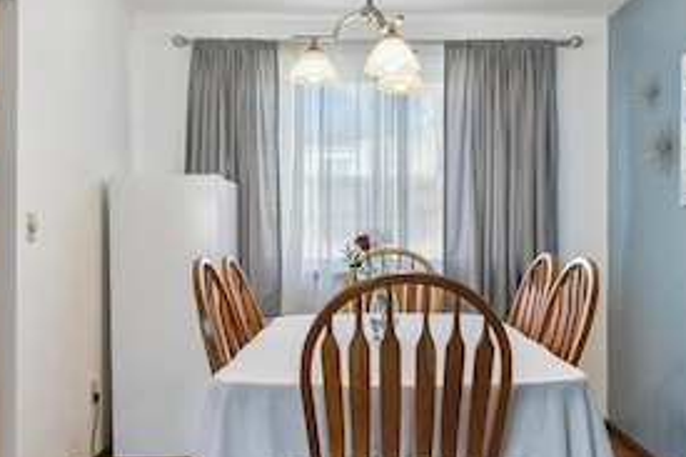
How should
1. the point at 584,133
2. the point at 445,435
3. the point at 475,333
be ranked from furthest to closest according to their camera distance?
the point at 584,133
the point at 475,333
the point at 445,435

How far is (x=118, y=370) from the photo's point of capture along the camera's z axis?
149 inches

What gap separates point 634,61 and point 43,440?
3293 mm

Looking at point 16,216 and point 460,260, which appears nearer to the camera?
point 16,216

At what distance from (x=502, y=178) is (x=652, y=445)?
158 centimetres

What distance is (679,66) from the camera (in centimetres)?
339

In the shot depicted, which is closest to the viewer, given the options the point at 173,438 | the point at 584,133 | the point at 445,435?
the point at 445,435

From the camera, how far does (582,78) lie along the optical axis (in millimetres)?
4503

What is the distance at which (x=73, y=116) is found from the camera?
3.54m

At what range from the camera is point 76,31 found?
358 cm

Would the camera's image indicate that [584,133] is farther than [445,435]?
Yes

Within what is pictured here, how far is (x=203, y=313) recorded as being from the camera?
243cm

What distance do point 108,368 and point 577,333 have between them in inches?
97.3

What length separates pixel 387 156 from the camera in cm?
447

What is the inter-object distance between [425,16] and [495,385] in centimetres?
303

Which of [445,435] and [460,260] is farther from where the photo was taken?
[460,260]

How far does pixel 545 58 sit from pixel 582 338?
2431 mm

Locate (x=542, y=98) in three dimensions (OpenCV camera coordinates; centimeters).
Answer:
(112, -72, 440)

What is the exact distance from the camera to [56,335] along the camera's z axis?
3.31 m

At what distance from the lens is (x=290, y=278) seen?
14.5 ft

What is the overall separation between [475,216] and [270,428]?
2.69 metres

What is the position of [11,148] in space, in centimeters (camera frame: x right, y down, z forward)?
(-122, -29, 296)

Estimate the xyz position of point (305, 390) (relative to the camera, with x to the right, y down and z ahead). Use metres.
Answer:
(-0.08, 0.35, 1.72)
